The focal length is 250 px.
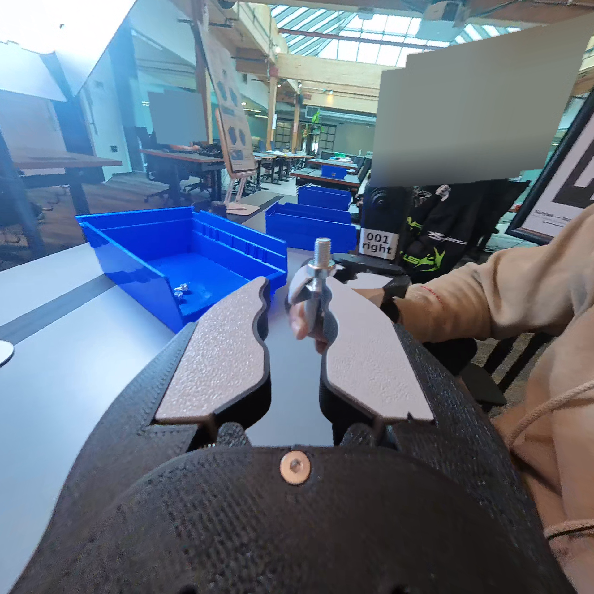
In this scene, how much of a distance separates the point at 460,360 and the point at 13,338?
1.940 ft

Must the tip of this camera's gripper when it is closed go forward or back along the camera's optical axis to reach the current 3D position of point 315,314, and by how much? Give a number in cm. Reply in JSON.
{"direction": "forward", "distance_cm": 5.1}

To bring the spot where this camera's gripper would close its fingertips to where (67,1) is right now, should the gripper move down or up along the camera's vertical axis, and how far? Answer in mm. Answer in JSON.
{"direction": "up", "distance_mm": 426}

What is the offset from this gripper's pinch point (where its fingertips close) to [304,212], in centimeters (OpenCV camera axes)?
(3.0, -30.9, 79.2)

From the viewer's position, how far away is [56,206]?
2.991m

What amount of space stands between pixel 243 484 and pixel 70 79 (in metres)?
0.696

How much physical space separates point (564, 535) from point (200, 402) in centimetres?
28.8

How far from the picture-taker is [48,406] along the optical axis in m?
0.241

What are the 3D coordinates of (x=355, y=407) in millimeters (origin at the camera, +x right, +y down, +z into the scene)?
(15, 29, 66)

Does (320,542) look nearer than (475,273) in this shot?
Yes

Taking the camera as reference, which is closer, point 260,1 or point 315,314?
point 315,314

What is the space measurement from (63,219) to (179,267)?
325.8 centimetres

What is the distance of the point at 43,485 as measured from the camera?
18.9 cm

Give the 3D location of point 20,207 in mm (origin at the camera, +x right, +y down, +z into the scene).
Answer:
(-556, -179, 501)

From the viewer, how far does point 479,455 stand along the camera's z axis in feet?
0.183

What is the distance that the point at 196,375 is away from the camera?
0.241ft

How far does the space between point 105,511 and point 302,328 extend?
6.30 inches

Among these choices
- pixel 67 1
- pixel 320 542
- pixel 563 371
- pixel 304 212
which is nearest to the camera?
pixel 320 542

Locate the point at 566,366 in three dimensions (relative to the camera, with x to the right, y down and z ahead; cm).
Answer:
(26.0, 6.7, 24.0)

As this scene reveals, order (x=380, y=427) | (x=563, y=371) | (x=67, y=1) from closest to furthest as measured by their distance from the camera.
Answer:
(x=380, y=427)
(x=563, y=371)
(x=67, y=1)

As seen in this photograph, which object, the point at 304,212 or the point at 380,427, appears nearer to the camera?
the point at 380,427

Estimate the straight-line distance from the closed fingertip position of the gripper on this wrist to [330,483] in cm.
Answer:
10.7

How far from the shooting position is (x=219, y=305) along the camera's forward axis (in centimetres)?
10.3

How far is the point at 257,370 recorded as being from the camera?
2.96 inches

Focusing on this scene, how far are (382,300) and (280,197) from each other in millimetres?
1600

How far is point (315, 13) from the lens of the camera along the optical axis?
16.078ft

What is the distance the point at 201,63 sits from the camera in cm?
433.5
